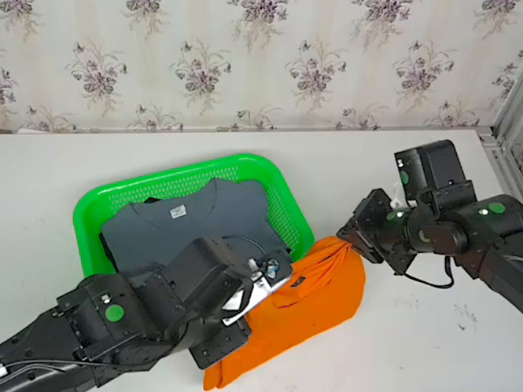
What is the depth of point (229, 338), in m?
0.623
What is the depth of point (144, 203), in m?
1.046
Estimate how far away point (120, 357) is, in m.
0.470
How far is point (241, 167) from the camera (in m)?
1.065
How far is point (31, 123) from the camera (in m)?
1.249
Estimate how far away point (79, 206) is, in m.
0.993
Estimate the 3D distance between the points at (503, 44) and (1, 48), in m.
0.975
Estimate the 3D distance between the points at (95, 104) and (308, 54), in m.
0.454
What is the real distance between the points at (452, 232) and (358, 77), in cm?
67.1
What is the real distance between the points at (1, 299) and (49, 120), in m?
0.431
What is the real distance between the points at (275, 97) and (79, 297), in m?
0.816
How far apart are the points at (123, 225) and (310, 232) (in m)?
0.332
